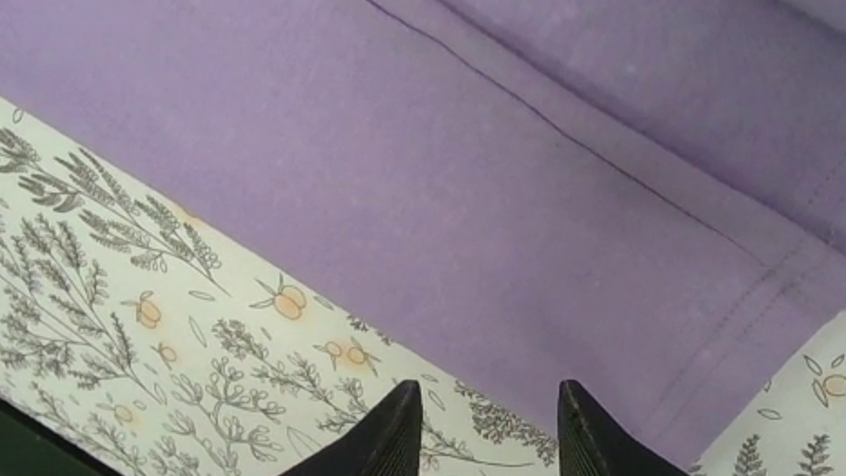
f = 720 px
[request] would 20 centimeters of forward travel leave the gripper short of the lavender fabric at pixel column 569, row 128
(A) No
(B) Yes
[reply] A
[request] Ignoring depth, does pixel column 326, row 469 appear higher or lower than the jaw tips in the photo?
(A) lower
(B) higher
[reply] A
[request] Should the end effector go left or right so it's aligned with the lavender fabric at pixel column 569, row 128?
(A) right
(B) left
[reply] A
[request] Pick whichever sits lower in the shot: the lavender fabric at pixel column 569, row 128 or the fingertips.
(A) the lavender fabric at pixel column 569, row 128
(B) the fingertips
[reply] B
